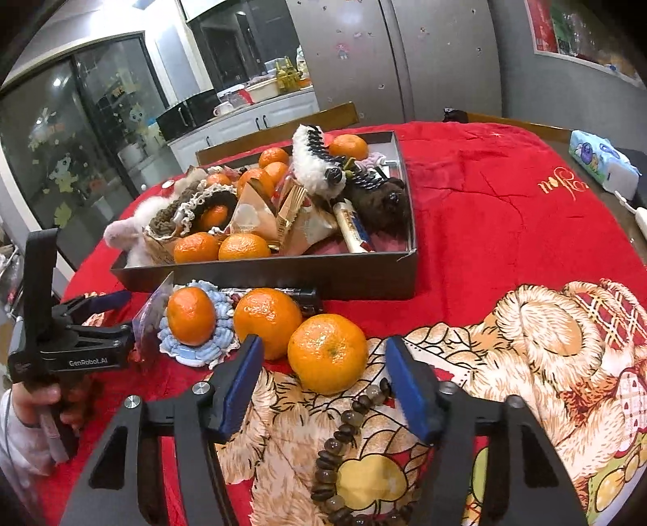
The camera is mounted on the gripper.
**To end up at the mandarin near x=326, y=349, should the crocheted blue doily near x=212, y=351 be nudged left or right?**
right

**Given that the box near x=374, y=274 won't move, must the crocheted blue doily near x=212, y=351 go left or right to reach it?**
right

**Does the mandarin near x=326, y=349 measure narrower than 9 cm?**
yes

